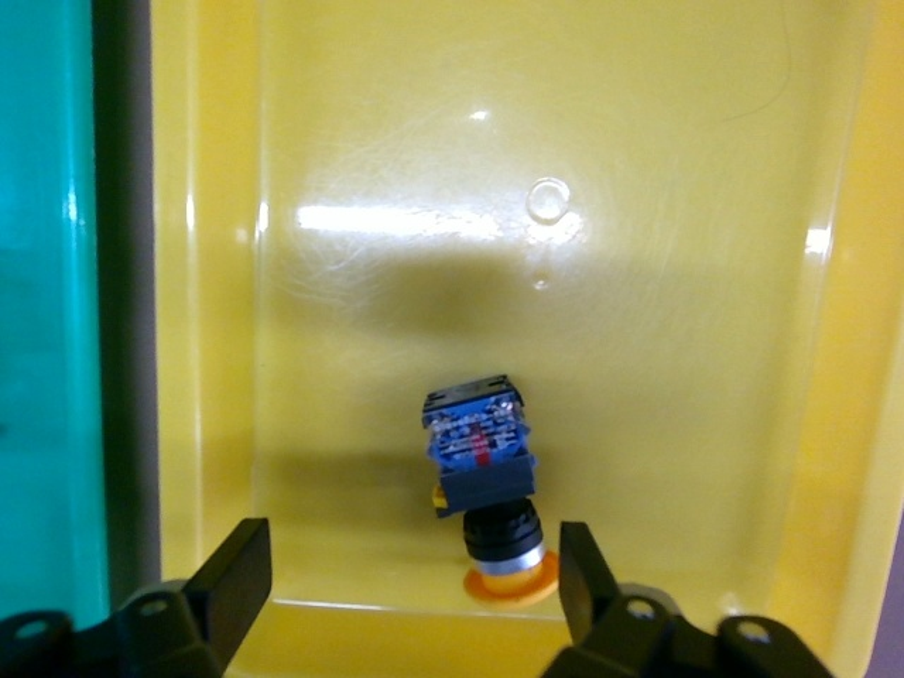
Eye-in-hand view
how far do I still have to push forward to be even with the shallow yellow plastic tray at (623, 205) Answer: The fingertips would draw level with the shallow yellow plastic tray at (623, 205) after a forward move of 5.3 cm.
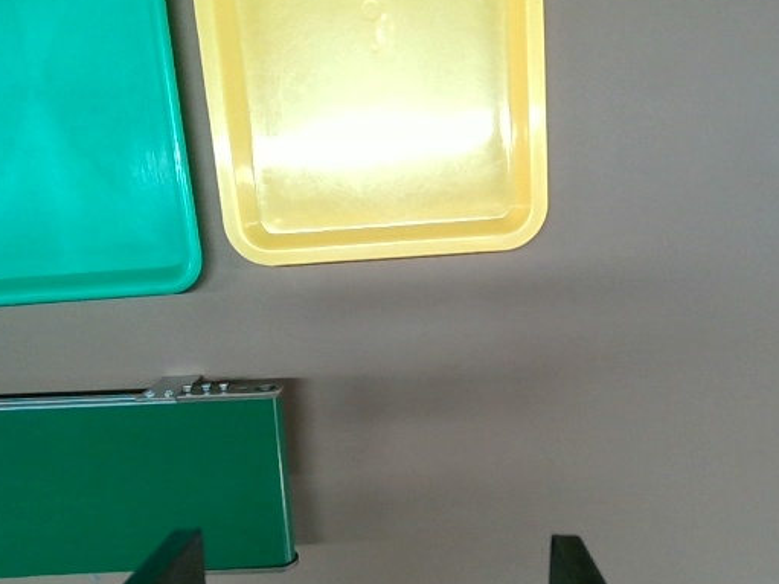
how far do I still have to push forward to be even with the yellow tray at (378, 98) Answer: The fingertips would draw level with the yellow tray at (378, 98) after a forward move of 34.9 cm.
